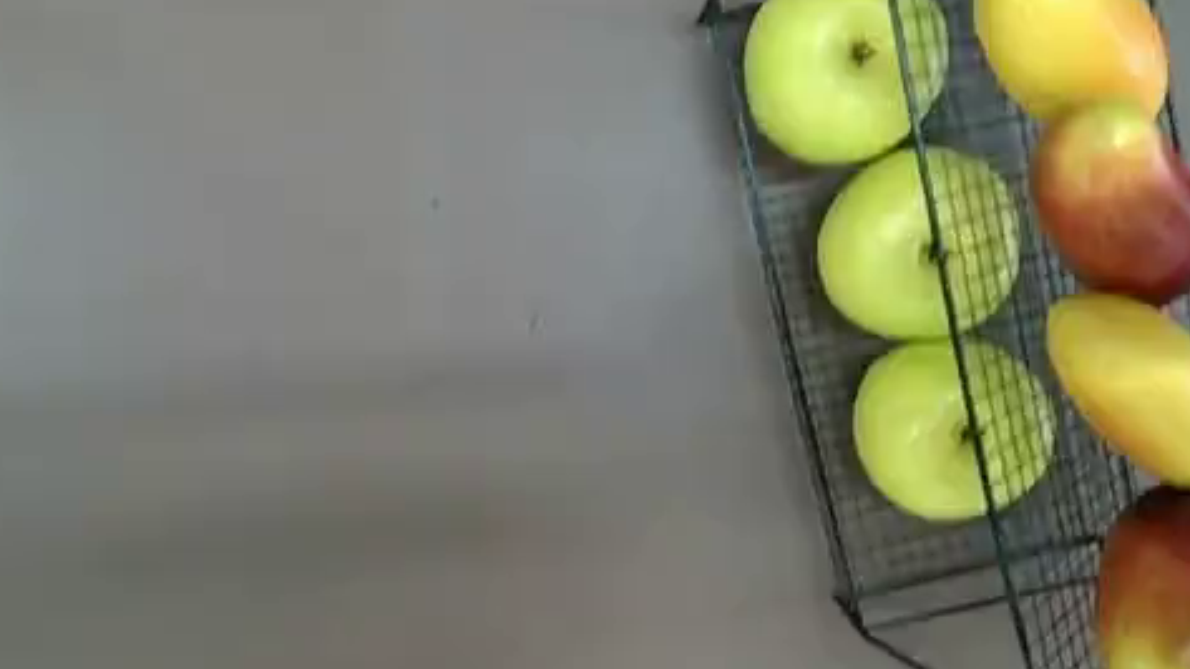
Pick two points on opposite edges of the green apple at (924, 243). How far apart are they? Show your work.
Real size ≈ 10.7 cm
Edge pixels: (818, 243), (1020, 243)
Apparent size = 1020 - 818 = 202 px
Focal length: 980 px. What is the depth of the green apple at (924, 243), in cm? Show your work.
Distance = focal length * real size / apparent size = 980 * 10.7 / 202 = 51.9 cm
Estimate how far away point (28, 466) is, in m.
0.656
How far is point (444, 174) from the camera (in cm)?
62.8
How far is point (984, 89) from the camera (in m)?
0.595
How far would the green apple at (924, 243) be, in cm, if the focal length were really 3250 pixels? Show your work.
Distance = focal length * real size / apparent size = 3250 * 10.7 / 202 = 172.2 cm
